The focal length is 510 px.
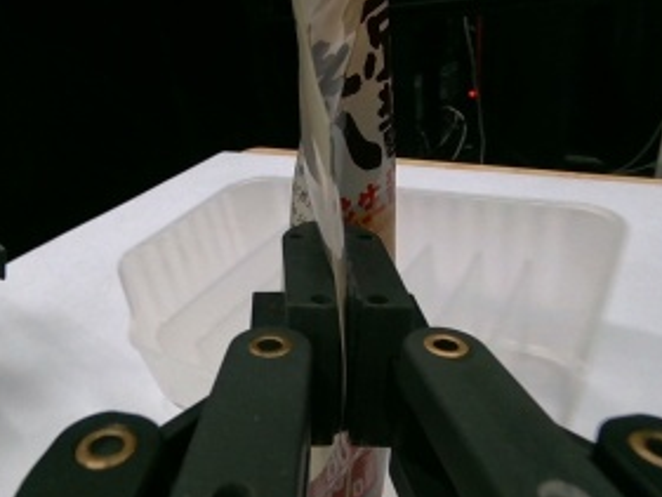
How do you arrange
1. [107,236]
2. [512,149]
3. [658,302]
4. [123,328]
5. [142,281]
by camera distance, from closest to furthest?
[142,281] → [658,302] → [123,328] → [107,236] → [512,149]

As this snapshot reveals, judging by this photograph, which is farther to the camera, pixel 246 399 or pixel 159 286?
pixel 159 286

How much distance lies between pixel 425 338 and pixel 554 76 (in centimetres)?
170.1

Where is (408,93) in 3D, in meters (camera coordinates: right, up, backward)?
(0.254, 0.518, -1.730)

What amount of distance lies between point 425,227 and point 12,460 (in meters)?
0.272

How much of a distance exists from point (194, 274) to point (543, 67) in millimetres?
1581

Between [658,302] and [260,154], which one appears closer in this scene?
[658,302]

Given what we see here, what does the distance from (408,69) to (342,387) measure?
68.40 inches

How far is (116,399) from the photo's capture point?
1.019ft

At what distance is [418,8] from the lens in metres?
1.279

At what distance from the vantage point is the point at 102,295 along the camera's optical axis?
0.424 m

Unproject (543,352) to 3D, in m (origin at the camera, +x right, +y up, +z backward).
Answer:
(0.095, -0.047, -0.243)

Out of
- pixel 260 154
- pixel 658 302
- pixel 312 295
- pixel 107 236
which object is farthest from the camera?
pixel 260 154

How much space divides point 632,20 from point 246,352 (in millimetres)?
1933

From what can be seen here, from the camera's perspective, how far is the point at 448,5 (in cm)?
123.7

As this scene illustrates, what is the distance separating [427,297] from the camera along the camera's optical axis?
11.20 inches

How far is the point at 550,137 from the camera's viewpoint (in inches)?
65.04

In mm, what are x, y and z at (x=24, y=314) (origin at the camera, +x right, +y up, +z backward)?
(-261, -56, -413)

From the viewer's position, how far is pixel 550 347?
24.4cm

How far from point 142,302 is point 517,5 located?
116.4cm

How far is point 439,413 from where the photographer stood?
2.46 inches

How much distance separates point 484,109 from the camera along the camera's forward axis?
199.5cm

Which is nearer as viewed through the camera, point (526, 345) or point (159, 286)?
point (526, 345)
